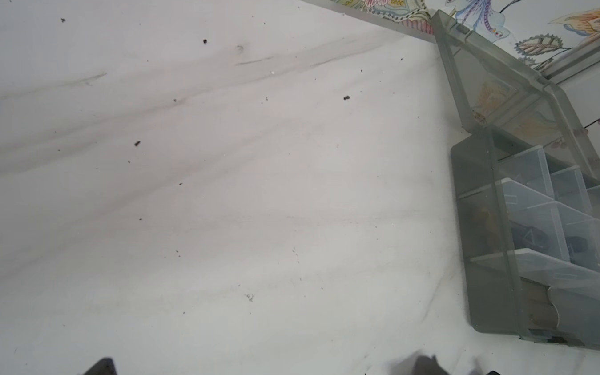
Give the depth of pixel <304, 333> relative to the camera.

0.213 m from the camera.

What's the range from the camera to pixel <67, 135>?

About 0.176 m from the camera.

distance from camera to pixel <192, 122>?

The depth is 0.223 m.

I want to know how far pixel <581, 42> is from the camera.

0.604 m from the camera.

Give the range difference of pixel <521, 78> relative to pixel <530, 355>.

0.213 m behind.

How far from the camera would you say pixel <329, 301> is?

Looks like 0.232 m.

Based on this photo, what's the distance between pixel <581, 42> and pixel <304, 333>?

Best guess: 0.710 m.

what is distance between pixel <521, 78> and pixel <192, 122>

My estimate is 0.554 m.

